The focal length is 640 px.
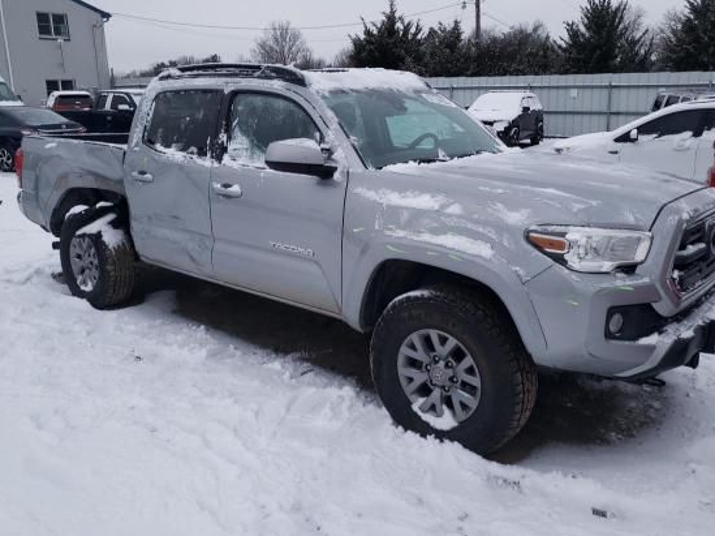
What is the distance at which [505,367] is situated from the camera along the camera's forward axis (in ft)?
9.88

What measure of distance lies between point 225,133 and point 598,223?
253 cm

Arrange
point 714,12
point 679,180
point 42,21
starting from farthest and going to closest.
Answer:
point 42,21, point 714,12, point 679,180

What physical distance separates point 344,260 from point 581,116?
63.5 ft

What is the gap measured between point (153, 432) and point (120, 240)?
2.26 m

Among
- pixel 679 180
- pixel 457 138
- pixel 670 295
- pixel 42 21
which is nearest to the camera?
pixel 670 295

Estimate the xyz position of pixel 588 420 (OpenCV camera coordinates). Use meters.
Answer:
(1.33, 0.88, 3.69)

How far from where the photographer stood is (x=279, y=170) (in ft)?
12.1

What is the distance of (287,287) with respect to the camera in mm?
3973

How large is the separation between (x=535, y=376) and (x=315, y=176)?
1621 mm

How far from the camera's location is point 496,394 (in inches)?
120

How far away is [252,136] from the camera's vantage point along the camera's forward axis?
4165 millimetres

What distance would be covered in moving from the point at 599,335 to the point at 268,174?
2.15 meters

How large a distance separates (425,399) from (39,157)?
14.2ft

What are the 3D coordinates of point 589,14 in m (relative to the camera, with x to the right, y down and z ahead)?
(9.56, -10.42, 26.23)

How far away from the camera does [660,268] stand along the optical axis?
2.81m

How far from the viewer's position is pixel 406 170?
137 inches

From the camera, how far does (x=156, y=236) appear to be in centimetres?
482

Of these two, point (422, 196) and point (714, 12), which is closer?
point (422, 196)

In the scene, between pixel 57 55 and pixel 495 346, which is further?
pixel 57 55

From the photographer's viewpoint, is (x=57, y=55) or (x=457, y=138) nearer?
(x=457, y=138)

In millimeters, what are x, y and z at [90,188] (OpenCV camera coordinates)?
(-2269, -676, 5463)

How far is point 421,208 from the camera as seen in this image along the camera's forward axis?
324 centimetres
